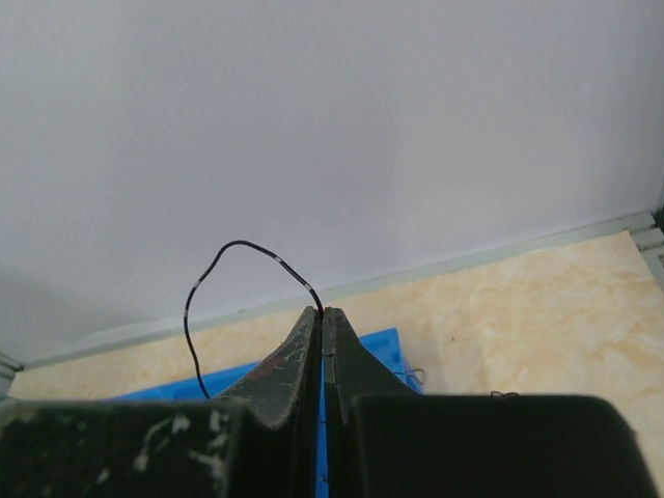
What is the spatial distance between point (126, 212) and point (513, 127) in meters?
0.50

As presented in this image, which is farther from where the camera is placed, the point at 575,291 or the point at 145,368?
the point at 145,368

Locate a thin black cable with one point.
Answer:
[209,270]

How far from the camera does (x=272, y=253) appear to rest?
2.200ft

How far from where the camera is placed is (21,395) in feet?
2.79

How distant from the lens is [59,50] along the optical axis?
43.8 cm

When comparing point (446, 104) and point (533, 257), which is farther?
point (533, 257)

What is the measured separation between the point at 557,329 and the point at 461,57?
33.6 centimetres

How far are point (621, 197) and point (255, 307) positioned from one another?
1.867ft

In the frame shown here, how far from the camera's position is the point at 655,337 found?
489 millimetres

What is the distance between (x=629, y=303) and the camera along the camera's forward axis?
20.56 inches

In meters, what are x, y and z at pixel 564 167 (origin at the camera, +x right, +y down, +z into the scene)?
(0.287, -0.100, 0.546)

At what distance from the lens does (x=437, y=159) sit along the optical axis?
0.54 meters

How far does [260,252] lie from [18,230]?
34.3 cm

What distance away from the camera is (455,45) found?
433 mm

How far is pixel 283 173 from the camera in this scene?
556 mm

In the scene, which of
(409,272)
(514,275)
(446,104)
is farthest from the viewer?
(409,272)

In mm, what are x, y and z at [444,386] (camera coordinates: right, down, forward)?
(139, 169, 549)
